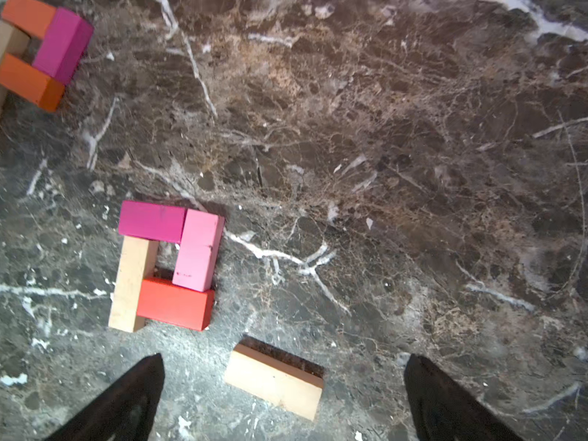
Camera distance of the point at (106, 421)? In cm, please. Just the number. 6.2
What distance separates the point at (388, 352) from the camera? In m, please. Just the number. 0.197
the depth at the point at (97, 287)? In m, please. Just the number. 0.223
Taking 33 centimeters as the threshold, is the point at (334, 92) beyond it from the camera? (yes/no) No
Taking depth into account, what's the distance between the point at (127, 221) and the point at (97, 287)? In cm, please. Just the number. 7.2
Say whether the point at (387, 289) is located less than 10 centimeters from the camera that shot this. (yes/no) No
